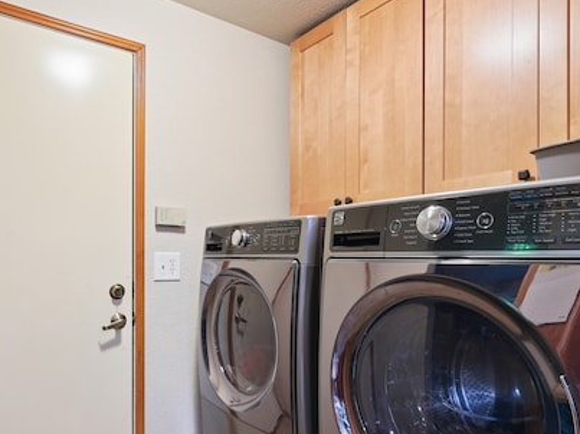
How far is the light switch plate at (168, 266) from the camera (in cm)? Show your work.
Edge pixels: (167, 251), (167, 281)
Real size ~ 13.3 cm
Size in the image = 281 - 251 = 30 px
Focal length ~ 420 px
Depth = focal length * real size / size in the image = 420 * 13.3 / 30 = 186.2 cm
